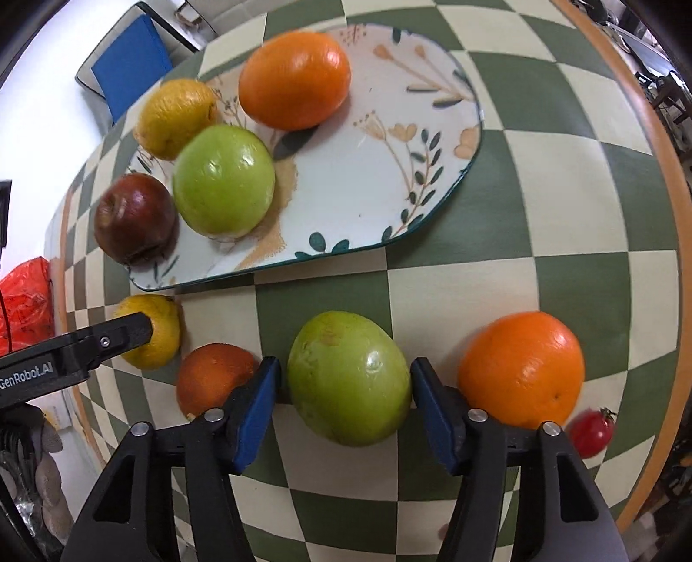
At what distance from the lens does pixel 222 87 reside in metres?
0.15

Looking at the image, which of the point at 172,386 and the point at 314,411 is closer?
the point at 314,411

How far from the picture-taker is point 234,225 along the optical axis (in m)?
0.12

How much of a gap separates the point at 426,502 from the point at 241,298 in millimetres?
183

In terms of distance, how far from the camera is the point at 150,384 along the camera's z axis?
0.19m

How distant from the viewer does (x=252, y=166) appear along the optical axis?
11.1 cm

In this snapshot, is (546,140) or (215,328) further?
(215,328)

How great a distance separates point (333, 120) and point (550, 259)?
0.476 feet

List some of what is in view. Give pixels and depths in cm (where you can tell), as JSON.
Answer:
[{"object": "plate", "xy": [390, 171], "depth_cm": 12.7}, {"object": "cherry tomato", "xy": [592, 430]}, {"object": "green apple", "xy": [348, 378], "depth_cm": 9.3}, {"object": "dark orange", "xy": [214, 376], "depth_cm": 11.4}]

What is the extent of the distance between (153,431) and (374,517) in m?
0.16

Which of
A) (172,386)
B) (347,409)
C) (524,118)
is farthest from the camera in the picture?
(172,386)

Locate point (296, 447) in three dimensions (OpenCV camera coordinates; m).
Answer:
(-0.032, 0.109, 0.150)

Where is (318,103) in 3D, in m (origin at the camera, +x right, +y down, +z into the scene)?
(-0.013, -0.089, 0.112)

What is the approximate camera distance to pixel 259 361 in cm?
15.7

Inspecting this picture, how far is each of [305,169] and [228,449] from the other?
0.453 ft

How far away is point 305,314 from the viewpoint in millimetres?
149

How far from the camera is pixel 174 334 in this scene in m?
0.16

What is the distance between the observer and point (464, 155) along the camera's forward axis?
101mm
